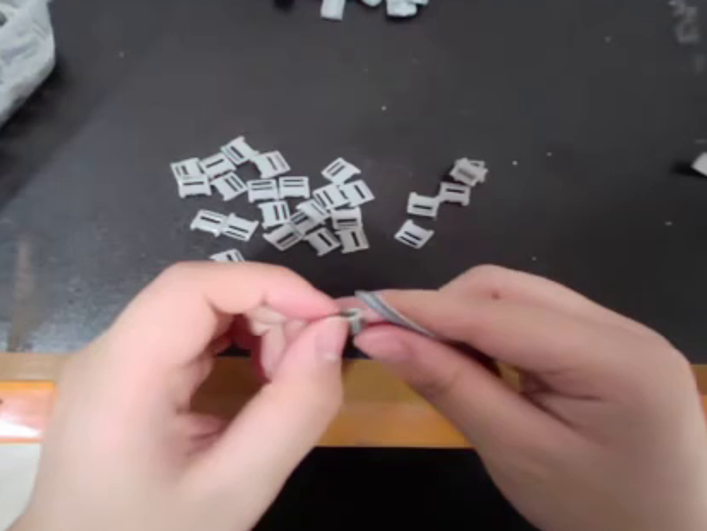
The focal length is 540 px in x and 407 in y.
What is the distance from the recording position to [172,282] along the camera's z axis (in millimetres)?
121

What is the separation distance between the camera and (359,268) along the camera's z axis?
8.94 inches

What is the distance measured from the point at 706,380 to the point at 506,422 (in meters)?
0.159

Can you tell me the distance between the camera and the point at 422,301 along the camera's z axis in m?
0.148

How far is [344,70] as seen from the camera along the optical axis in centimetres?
23.6

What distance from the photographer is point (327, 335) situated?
0.134 metres

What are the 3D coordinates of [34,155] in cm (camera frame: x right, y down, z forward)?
(-13.5, -6.2, 21.0)

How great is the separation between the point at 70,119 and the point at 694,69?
0.955 feet

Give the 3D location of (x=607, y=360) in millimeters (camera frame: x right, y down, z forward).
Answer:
(58, 29, 135)

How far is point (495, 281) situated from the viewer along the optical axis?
6.22 inches

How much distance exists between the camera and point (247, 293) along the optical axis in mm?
126

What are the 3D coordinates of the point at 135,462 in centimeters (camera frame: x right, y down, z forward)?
(-4.6, 5.5, 11.2)

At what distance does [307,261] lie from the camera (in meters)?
0.224

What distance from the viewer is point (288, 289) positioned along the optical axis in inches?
5.19
